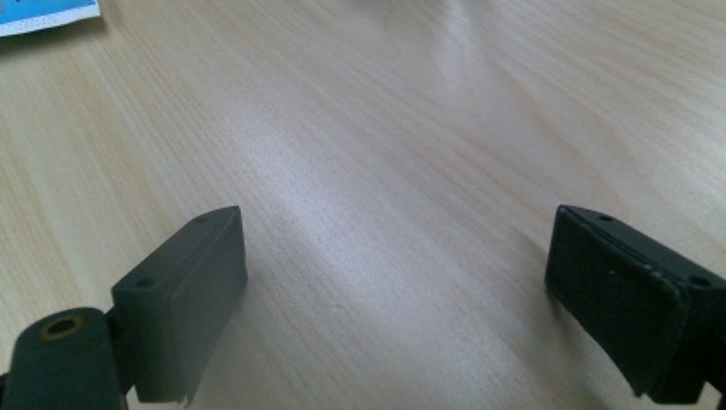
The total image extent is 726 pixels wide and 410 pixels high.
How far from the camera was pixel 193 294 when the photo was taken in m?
0.064

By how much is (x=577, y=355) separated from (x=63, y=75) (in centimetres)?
19.8

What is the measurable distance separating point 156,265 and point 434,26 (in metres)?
0.138

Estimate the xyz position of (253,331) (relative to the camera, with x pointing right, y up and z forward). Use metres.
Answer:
(-0.028, -0.033, 0.098)

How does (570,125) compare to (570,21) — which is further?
(570,21)

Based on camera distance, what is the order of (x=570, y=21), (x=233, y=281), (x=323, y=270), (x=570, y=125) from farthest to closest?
(x=570, y=21) → (x=570, y=125) → (x=323, y=270) → (x=233, y=281)

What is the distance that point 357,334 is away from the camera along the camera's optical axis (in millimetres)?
97

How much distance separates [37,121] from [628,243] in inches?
7.12

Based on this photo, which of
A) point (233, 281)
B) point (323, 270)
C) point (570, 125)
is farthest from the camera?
point (570, 125)

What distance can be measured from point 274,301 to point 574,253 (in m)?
0.074

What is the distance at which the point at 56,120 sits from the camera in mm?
133

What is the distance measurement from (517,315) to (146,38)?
0.562 ft

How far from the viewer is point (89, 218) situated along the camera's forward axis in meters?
0.114

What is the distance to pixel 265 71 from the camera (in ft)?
0.468

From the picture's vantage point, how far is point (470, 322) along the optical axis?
0.098 metres

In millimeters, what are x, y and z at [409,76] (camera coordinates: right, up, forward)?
(17, 48, 140)

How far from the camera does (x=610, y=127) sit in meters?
0.129

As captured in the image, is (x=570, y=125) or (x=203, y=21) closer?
(x=570, y=125)

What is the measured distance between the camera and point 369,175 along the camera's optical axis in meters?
0.120

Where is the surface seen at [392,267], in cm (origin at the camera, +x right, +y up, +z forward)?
(0.8, -1.7, 10.6)

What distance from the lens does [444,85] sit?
0.138m

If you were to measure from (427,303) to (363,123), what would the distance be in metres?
0.064

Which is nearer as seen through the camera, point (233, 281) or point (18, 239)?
point (233, 281)
